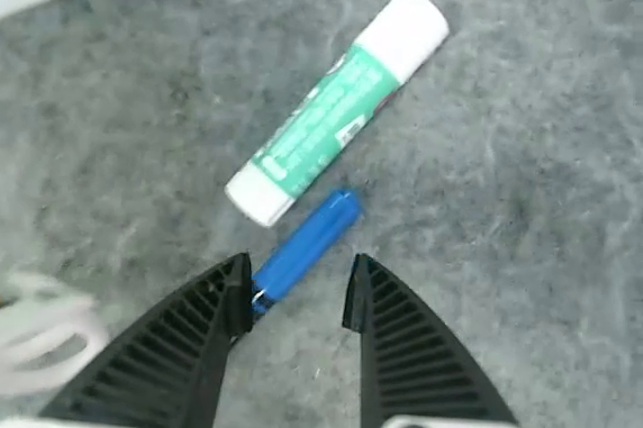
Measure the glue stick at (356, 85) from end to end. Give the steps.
True size ≈ 8.3 cm
Opposite edges: (241, 211), (433, 3)
Apparent size = √((433 − 241)² + (211 − 3)²) = 283 px
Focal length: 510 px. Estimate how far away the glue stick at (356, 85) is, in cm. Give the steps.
Distance = focal length × true size / apparent size = 510 × 8.3 / 283 = 15.0 cm
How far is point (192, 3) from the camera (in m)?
0.18
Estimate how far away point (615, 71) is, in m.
0.15
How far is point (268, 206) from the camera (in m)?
0.15
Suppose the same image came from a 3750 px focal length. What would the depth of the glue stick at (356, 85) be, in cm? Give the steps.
Distance = focal length × true size / apparent size = 3750 × 8.3 / 283 = 110.0 cm
